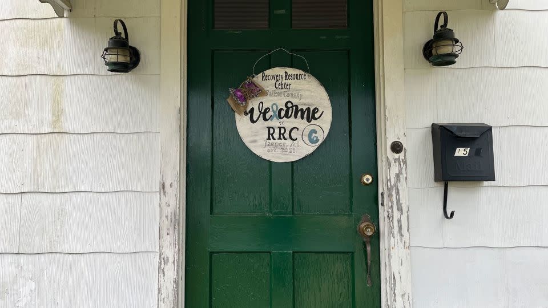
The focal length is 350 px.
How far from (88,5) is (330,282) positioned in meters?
1.77

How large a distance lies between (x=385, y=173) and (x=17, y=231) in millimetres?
1746

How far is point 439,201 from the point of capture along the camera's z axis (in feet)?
5.32

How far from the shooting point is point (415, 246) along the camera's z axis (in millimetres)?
1608

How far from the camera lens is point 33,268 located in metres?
1.65

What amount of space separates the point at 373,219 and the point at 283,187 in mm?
452

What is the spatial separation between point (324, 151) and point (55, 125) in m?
1.29

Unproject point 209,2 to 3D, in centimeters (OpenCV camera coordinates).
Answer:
(-32, -76, 177)

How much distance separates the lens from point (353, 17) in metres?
1.75

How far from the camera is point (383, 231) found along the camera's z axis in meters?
1.64

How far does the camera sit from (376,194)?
5.57 ft

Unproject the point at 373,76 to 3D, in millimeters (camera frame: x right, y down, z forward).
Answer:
(488, -379, 1730)

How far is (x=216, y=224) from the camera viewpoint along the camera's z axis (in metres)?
1.69

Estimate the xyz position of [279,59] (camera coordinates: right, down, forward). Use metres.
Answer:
(0.03, -0.47, 1.74)

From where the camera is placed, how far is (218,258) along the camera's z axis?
1.69 metres

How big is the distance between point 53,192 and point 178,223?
24.3 inches

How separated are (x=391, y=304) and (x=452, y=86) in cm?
104

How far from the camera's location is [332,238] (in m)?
1.68
